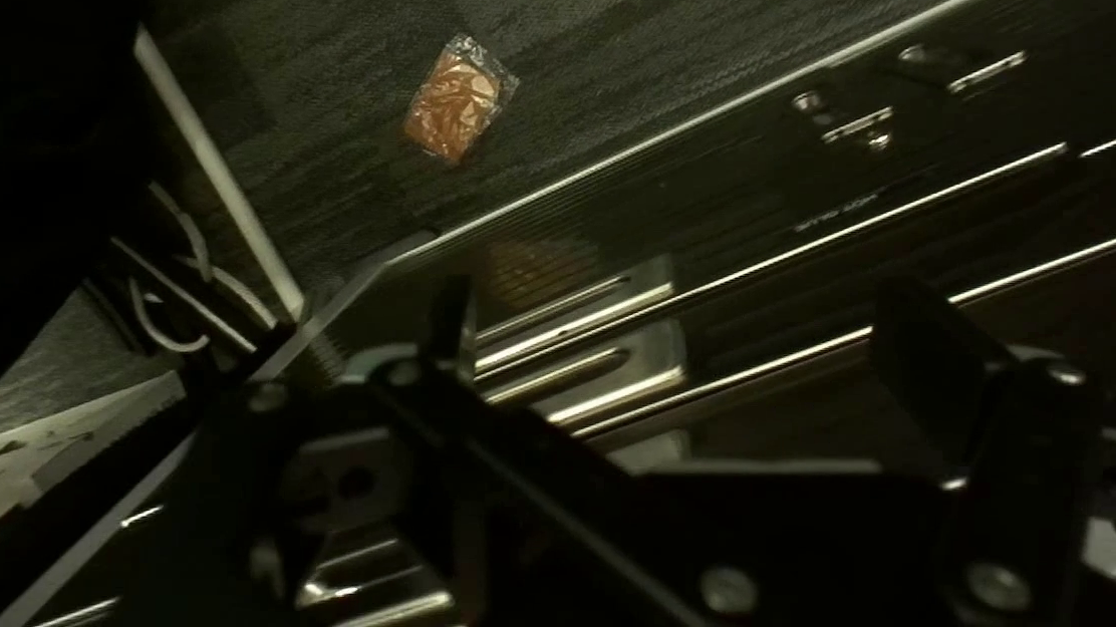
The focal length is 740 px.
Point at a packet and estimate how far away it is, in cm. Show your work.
Location: (458, 101)
Edge pixels: (419, 146), (491, 56)
Size in the image = √((491 - 419)² + (146 - 56)²) = 115 px
Real size ≈ 18.7 cm
Depth = focal length × real size / size in the image = 740 × 18.7 / 115 = 120.3 cm
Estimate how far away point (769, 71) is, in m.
1.10
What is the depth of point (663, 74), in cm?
112.4
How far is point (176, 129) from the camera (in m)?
1.23
